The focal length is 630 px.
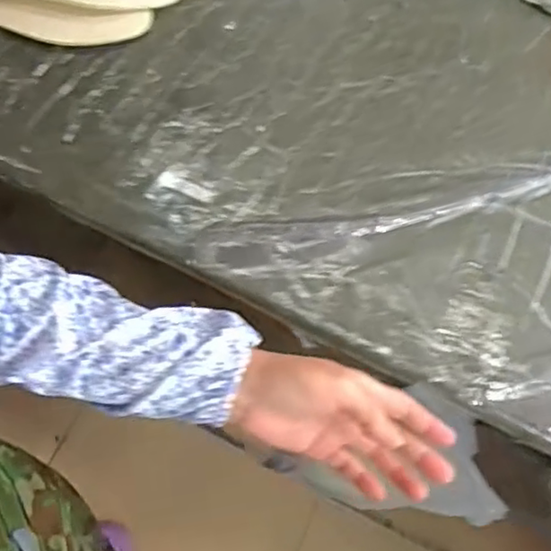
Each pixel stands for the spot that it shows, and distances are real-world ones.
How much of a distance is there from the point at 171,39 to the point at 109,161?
16.6 cm

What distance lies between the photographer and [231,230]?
1.975 ft

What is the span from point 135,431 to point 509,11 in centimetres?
96.8

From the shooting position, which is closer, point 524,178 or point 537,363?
point 537,363

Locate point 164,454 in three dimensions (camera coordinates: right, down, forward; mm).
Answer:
(-221, 348, 1246)

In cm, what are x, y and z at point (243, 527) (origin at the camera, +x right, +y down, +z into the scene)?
(-6.3, 46.3, 120.1)

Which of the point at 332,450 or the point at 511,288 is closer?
the point at 332,450

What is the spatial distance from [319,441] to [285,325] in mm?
158

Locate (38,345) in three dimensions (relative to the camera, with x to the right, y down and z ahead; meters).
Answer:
(-0.145, 0.043, 0.376)

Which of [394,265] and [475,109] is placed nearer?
[394,265]

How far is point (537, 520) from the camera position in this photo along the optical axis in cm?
109.9

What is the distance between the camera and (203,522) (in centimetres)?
120.5

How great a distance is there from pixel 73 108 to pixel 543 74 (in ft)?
1.68

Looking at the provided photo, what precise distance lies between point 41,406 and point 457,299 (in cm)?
92.3

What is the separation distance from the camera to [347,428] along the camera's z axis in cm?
45.3

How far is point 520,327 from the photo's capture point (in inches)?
23.22

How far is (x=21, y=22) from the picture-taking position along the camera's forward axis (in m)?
0.66

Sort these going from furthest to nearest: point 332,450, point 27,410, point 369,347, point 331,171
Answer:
point 27,410 → point 331,171 → point 369,347 → point 332,450

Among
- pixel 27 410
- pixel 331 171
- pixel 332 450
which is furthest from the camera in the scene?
pixel 27 410

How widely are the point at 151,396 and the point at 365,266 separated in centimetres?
27.5

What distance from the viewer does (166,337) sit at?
0.40m

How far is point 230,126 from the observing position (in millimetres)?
647

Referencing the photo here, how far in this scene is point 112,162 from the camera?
629 millimetres
